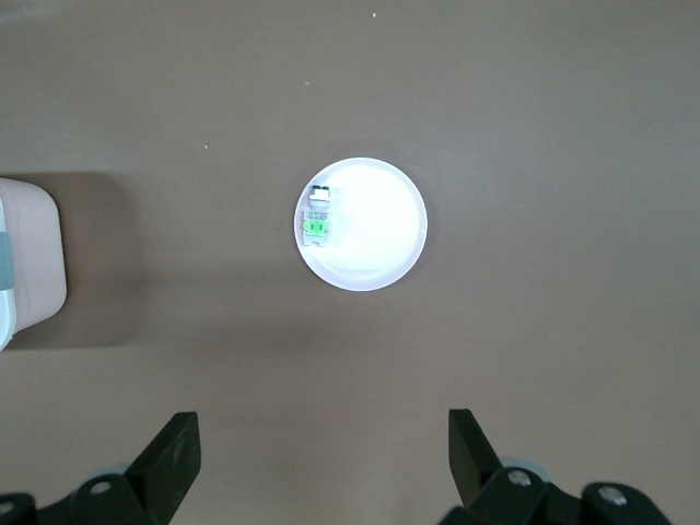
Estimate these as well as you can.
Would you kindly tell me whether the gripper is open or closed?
The gripper is open, with its two fingers well apart.
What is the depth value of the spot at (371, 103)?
Approx. 23.0 inches.
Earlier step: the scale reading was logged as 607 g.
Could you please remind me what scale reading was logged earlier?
The logged scale reading was 607 g.
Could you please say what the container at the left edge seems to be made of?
It seems to be made of plastic.
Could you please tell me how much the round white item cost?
Sorry, I can't tell.
